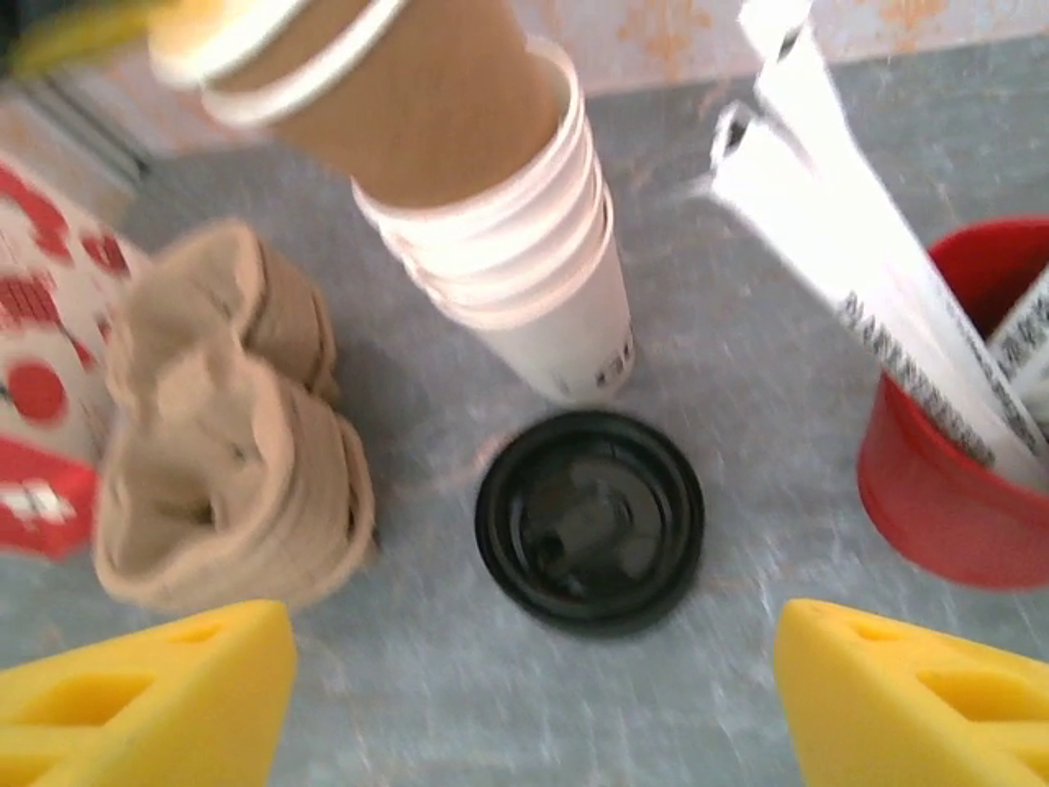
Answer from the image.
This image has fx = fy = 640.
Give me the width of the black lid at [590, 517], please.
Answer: 90 millimeters.
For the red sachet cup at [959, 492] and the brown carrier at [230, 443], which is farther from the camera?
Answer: The brown carrier.
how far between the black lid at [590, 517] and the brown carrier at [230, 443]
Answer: 188 millimeters.
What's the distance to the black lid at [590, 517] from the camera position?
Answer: 270 millimeters.
